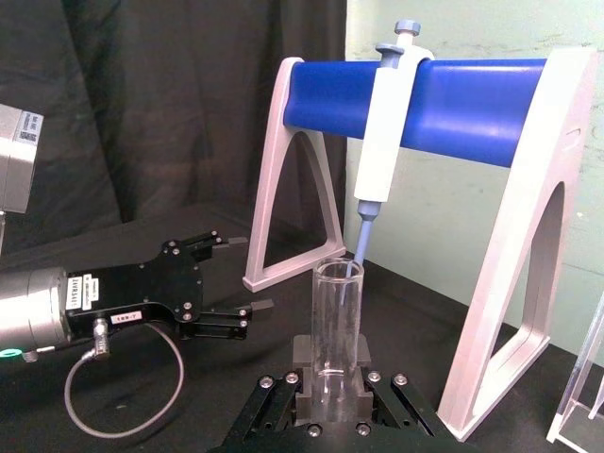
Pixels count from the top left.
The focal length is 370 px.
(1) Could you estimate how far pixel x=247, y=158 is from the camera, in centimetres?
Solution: approx. 79.2 centimetres
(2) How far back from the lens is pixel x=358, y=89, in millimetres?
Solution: approx. 336 millimetres
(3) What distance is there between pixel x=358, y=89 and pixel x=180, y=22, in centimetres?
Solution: approx. 45.0 centimetres
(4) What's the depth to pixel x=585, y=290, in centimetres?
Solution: approx. 61.5 centimetres
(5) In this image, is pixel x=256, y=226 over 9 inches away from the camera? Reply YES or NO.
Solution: YES
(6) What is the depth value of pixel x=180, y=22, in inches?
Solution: approx. 24.8 inches
